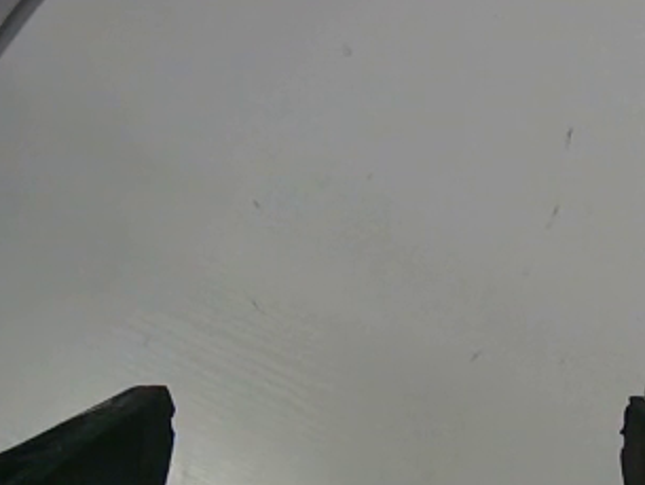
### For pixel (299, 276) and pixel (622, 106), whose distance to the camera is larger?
pixel (622, 106)

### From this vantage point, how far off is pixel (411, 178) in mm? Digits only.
465

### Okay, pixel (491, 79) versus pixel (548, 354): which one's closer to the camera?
pixel (548, 354)

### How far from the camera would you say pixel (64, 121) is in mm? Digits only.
444

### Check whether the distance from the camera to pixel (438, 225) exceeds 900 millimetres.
No.

